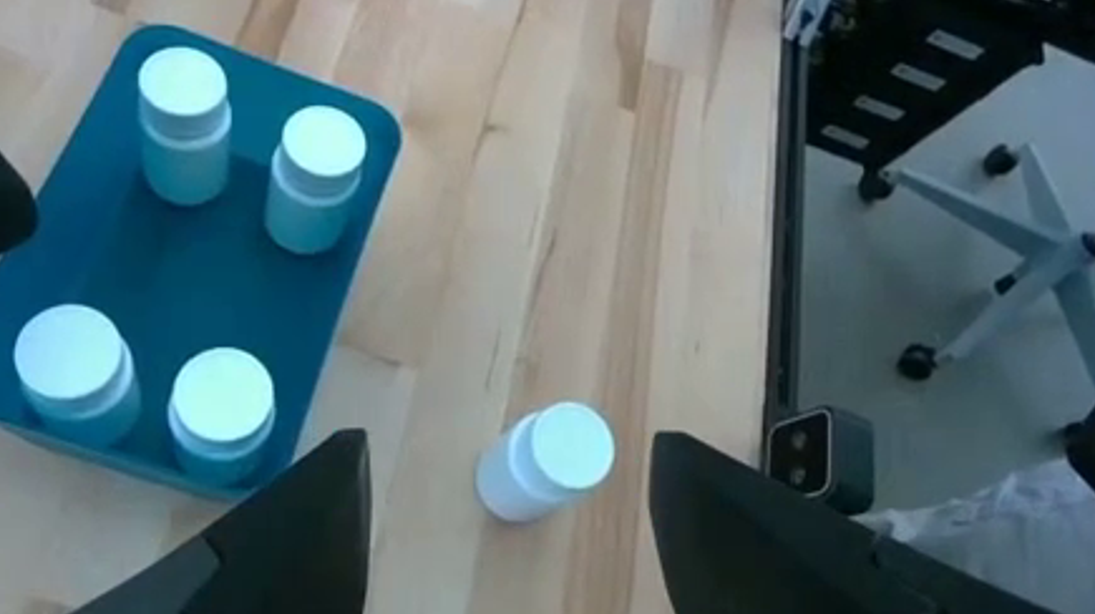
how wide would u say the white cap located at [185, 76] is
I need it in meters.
0.034m

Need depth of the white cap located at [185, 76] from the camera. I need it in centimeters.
34.1cm

